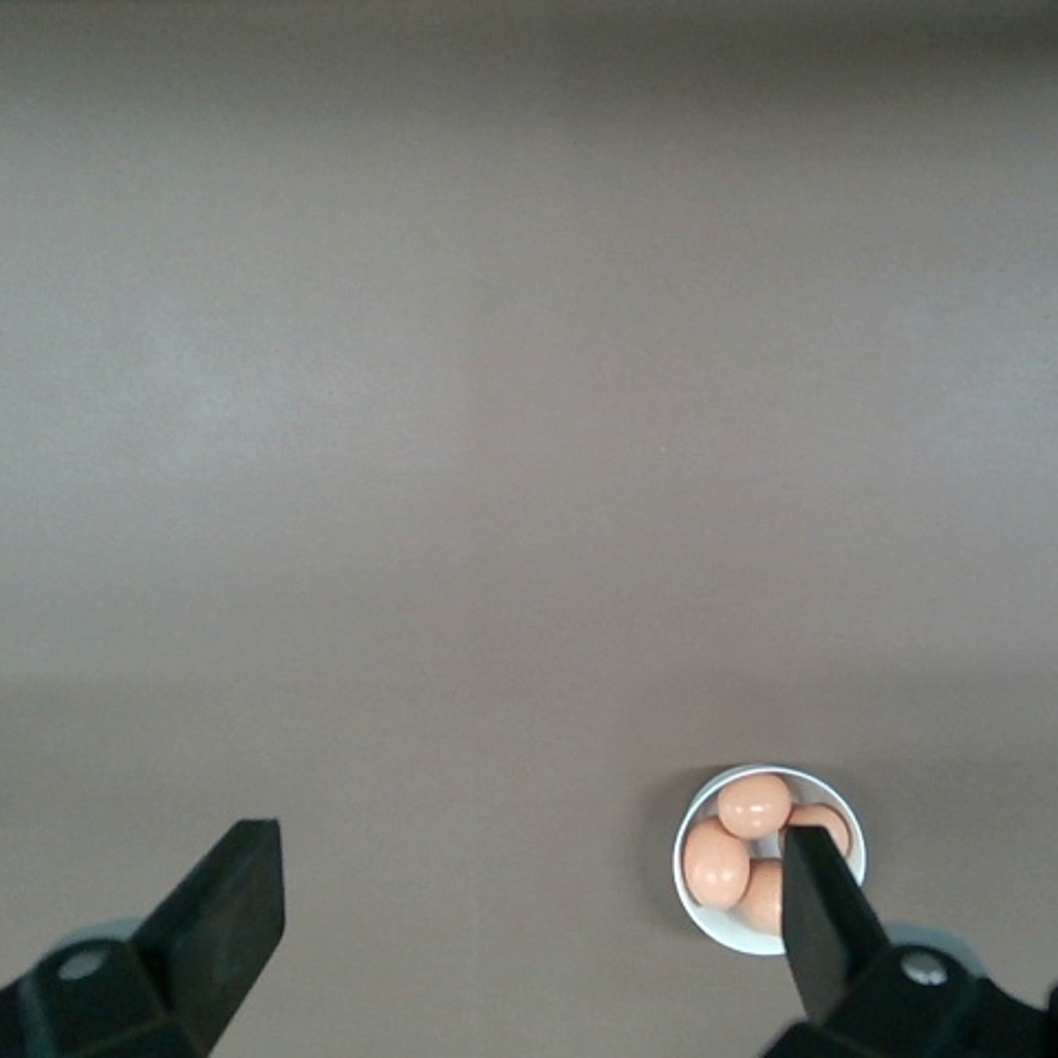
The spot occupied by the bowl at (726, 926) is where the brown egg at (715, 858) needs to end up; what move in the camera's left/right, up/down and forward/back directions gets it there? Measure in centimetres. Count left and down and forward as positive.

-0.7, +4.3, +0.2

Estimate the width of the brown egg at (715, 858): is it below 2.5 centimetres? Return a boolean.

false

